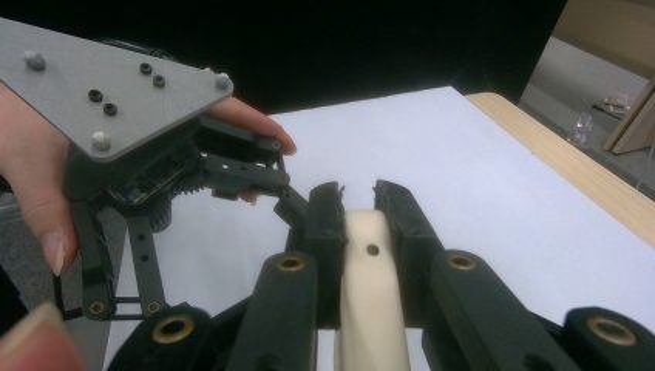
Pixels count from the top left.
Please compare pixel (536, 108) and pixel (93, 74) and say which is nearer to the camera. The nearer one is pixel (93, 74).
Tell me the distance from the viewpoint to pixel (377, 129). It's about 48.4 centimetres away.
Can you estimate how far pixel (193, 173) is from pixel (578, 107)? About 221.4 centimetres.
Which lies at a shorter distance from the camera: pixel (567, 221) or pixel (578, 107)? Closer: pixel (567, 221)
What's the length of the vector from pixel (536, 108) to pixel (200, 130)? Somewhere around 204.7 centimetres.
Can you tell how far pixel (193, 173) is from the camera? 18.2 centimetres or so.
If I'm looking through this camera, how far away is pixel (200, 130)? Somewhere near 18.8 centimetres.
